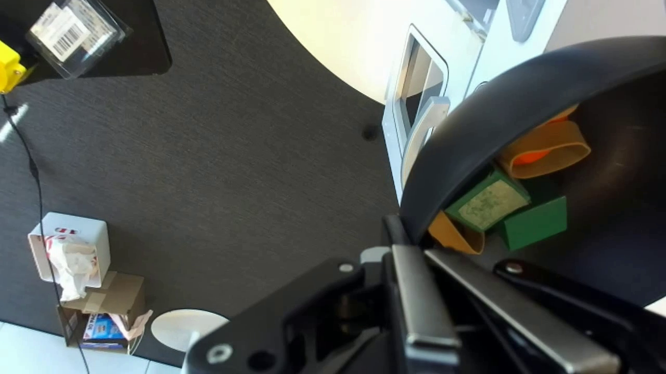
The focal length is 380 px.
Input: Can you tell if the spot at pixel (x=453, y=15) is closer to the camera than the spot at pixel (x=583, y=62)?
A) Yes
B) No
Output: B
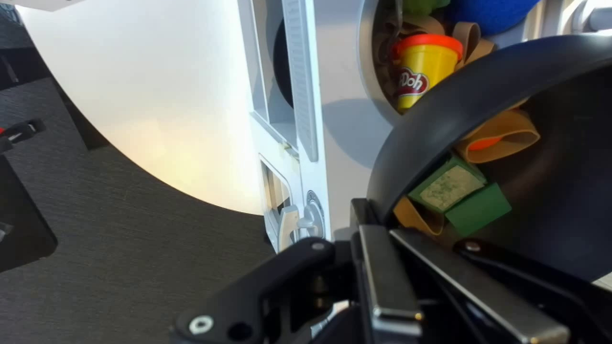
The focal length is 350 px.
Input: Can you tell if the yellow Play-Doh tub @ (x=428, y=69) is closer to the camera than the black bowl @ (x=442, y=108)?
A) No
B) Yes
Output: A
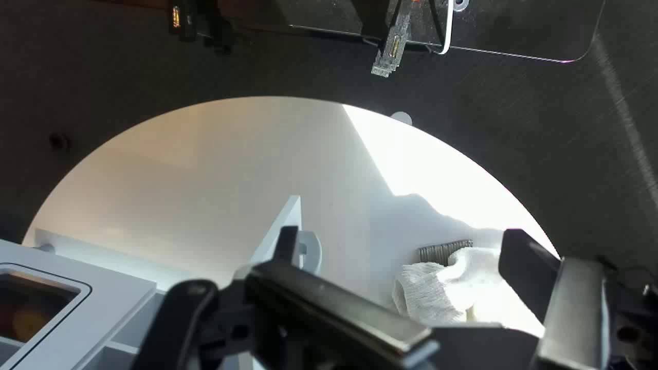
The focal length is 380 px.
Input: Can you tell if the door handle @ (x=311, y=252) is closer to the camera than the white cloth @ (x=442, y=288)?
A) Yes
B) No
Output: A
